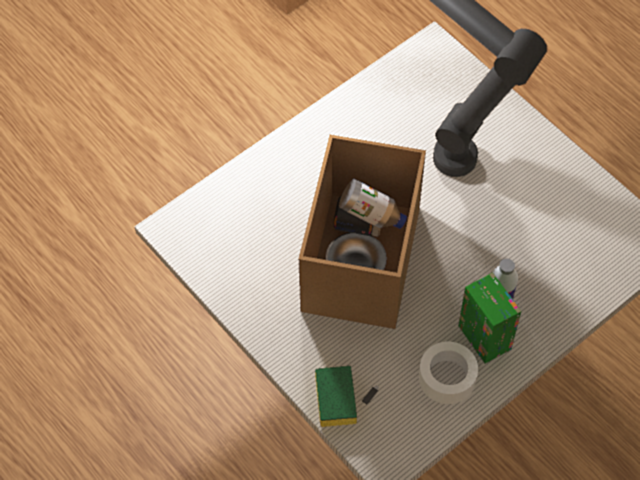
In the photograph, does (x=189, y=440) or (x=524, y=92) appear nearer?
(x=189, y=440)

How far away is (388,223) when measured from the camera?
2.735 meters

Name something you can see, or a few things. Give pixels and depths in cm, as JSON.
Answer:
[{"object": "sponge", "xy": [335, 396], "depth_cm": 264.3}, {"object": "box", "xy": [489, 318], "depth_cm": 258.2}]

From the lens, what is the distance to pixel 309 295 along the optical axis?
8.893 feet

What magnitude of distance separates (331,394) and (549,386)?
3.118 feet

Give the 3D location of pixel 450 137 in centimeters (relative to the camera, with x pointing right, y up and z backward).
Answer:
(27.6, 21.6, -284.1)

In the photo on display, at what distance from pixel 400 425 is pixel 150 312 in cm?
107.7

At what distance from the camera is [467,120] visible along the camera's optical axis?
9.124 feet

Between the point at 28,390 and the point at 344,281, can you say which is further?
the point at 28,390

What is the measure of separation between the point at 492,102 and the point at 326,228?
456 mm

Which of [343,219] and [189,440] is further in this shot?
[189,440]

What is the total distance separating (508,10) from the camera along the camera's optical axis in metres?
4.043

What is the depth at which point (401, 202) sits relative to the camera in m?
2.891

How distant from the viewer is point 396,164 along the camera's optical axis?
2772mm

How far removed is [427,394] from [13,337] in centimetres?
129.7

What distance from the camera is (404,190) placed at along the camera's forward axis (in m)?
2.849

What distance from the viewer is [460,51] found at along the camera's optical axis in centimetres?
312.8

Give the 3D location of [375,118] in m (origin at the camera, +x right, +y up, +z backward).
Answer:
(0.125, 0.274, -3.032)
